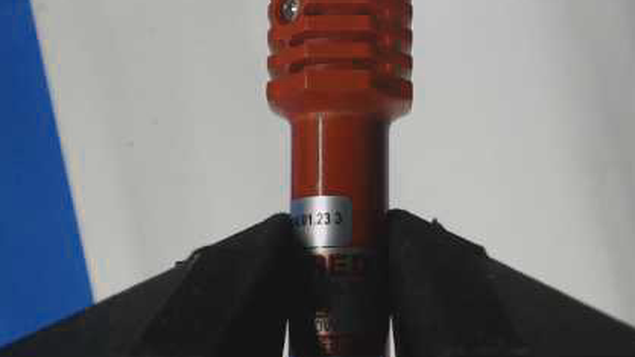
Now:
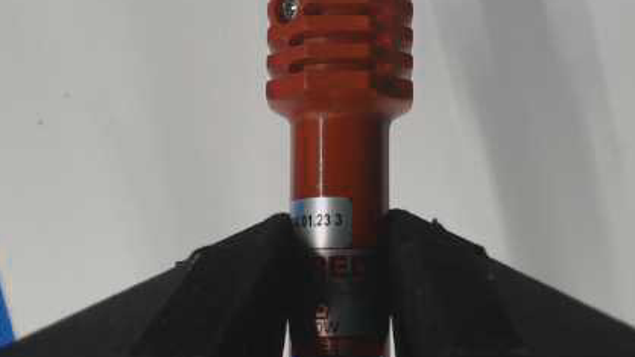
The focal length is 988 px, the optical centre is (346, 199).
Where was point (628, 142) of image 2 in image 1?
[611, 163]
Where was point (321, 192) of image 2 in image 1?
moved
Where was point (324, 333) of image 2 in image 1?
moved
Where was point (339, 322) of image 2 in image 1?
moved
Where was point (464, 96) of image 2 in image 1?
[476, 125]
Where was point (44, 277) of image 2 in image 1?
[128, 272]
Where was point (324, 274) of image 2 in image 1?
moved
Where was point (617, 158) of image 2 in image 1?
[602, 176]
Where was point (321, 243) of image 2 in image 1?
moved
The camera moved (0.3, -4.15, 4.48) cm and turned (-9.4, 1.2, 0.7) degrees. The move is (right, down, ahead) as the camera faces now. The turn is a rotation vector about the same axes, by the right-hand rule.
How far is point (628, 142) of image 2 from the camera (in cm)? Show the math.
Match in image 1: (611, 163)
Lens distortion: small
Without the rotation = (611, 163) rotated by (9.4, -1.2, -0.7) degrees = (592, -4)
Disparity in y = -4 - 142 = -146 px
Pixels from centre = -4 - 199 = -203 px
Depth = (focal length × move down - pixels from centre × move ahead) / disparity = (988 × (-4.15) - (-203) × 4.48) / (-146) = (-4100.2 - (-909.44)) / (-146) = -3190.76 / (-146) = 21.9 cm
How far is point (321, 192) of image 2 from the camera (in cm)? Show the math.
Match in image 1: it moved, so can't triangulate
Estimated depth ≈ 15.5 cm
